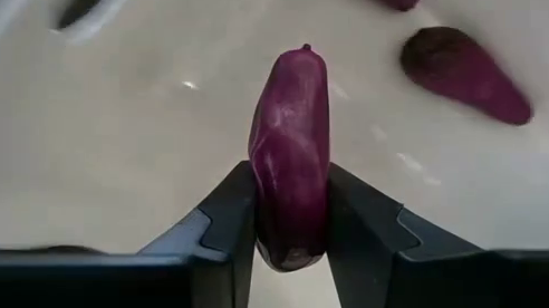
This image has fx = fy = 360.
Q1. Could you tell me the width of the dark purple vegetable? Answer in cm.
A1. 2.0

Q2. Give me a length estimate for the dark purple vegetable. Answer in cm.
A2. 6.0

